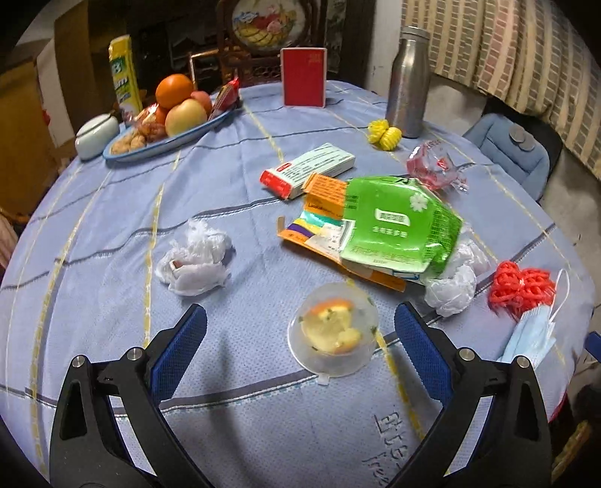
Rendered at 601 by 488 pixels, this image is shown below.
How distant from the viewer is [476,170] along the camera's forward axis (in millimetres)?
283

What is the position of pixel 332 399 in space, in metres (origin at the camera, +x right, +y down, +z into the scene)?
(0.018, 0.092, 0.110)

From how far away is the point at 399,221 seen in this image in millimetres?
142

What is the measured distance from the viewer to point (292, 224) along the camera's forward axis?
0.19 meters

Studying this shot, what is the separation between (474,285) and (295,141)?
30.0 centimetres

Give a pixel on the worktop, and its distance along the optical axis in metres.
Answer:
(113, 233), 0.200 metres

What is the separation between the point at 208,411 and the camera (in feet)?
0.33

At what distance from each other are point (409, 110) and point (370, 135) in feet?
0.35

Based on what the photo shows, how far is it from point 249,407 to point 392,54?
1.84 metres

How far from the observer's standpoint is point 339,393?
0.11 m

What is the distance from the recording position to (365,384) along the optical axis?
0.376 feet

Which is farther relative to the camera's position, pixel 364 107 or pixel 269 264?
pixel 364 107

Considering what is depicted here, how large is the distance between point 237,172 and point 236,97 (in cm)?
25.5

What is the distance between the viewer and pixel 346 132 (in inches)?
13.89

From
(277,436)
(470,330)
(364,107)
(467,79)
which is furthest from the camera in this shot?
(467,79)

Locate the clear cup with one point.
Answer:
(332,334)

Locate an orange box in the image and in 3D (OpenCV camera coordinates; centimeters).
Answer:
(323, 195), at (1.9, -3.7, 19.1)

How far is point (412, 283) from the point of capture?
160mm

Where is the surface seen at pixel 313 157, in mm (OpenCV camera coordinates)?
(13, -91, 244)

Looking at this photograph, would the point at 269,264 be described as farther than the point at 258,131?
No

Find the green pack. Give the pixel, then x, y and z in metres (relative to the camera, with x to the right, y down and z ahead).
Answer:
[394, 225], at (0.061, -0.009, 0.143)
